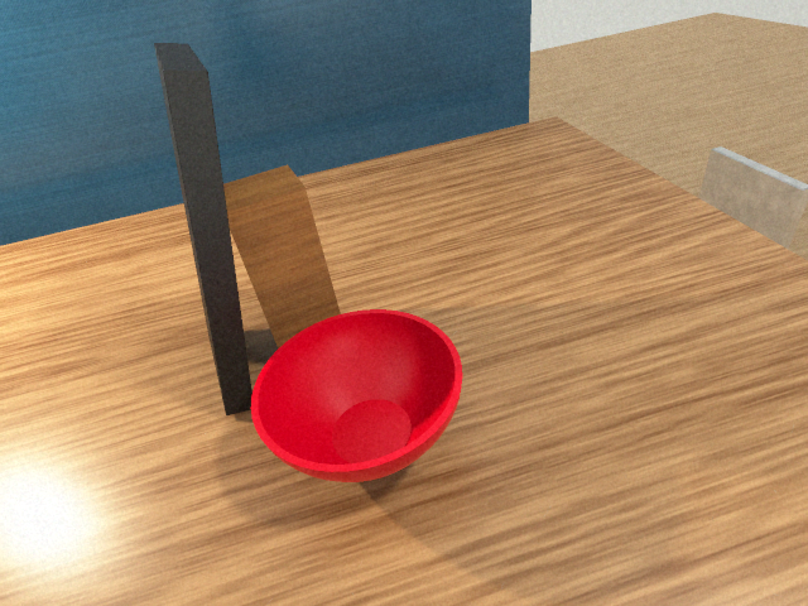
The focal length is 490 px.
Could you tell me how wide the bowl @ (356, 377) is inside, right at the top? 12.8 cm.
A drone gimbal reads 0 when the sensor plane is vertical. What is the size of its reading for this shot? 38 degrees.
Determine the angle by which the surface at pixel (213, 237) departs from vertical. 0 degrees.
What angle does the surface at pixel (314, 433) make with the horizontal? 47 degrees.
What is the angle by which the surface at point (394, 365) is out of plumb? 38 degrees.
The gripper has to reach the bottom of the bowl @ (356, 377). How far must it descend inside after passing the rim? 5.6 cm.
